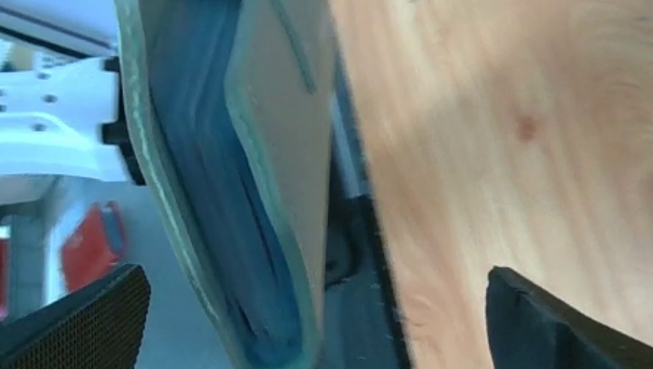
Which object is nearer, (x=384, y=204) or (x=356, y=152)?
(x=384, y=204)

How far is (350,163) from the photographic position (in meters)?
0.444

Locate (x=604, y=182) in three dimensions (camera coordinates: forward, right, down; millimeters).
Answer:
(300, 133, -1)

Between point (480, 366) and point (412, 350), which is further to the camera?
point (412, 350)

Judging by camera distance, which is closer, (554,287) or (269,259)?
(269,259)

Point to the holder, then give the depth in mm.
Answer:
(231, 173), 98 mm

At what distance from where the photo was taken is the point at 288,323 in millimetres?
116

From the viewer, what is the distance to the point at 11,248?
338.6 cm

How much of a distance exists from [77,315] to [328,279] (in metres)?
0.319

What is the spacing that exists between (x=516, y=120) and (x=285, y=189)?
0.887ft

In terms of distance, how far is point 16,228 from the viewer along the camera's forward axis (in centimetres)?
347.6

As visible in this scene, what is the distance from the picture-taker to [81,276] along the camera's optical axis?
704mm

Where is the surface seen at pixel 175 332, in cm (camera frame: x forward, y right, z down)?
(57.8, -13.7, 13.5)

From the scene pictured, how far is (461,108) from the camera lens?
1.242 ft

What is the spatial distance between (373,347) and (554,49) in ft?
0.669

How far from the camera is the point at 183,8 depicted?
0.113 metres

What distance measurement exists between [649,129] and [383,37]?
205mm

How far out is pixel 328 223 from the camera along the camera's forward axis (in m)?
0.441
